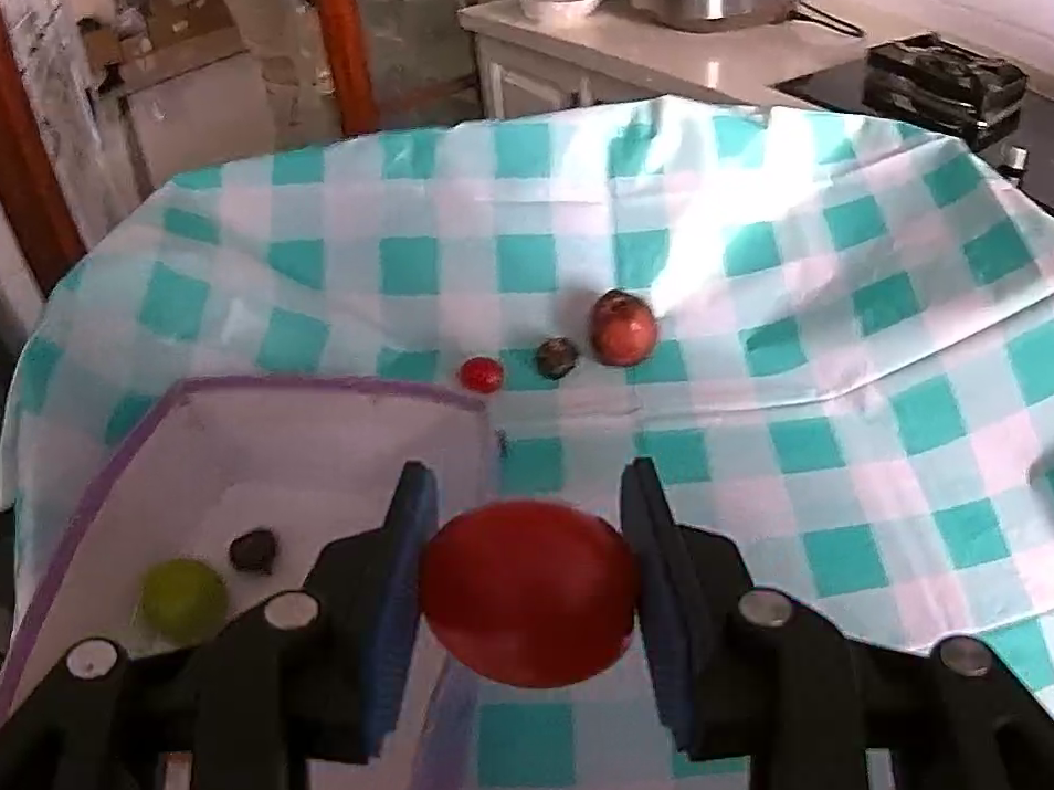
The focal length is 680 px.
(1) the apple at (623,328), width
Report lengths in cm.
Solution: 5.8
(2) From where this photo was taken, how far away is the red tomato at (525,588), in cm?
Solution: 9.5
